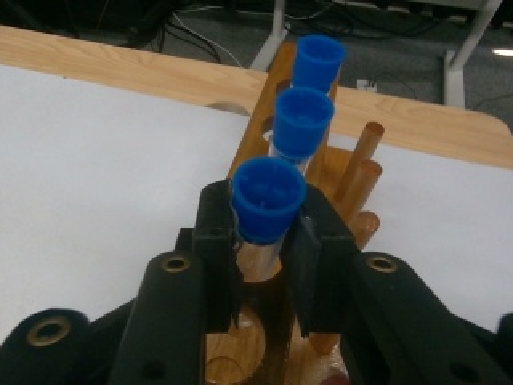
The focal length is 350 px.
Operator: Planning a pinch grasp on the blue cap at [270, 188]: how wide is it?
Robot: 0.6in
